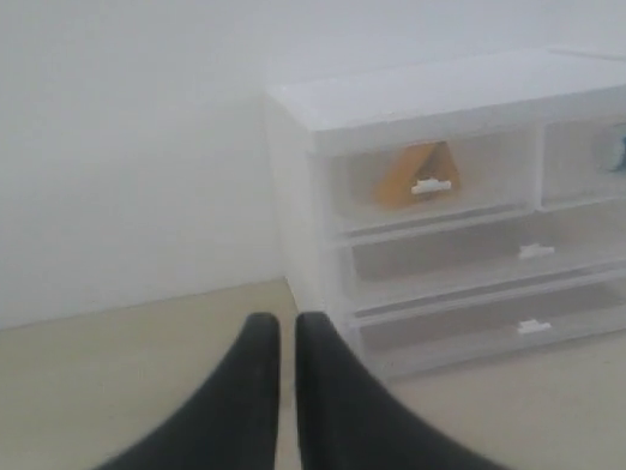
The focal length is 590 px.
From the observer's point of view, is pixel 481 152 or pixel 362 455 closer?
pixel 362 455

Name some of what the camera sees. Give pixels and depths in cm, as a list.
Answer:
- yellow sponge (411, 173): 46.4 cm

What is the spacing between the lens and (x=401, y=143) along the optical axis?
43.2cm

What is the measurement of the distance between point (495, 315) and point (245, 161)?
12.61 inches

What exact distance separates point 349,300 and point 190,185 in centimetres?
27.3

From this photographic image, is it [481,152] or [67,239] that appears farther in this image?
[67,239]

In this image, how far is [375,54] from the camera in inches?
25.90

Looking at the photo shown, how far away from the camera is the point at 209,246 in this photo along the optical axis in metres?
0.710

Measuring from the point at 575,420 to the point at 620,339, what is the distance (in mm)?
128

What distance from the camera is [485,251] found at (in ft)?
1.660

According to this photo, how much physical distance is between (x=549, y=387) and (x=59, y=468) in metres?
0.403

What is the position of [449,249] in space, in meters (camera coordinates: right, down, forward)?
(0.113, 0.012, 0.499)

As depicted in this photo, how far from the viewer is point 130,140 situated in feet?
2.103

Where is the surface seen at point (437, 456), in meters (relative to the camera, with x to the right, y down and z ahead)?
(0.014, 0.024, 0.067)

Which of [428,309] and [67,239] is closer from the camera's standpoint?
[428,309]

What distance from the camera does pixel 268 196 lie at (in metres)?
0.699

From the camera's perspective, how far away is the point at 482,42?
26.69 inches

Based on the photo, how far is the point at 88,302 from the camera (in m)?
0.706
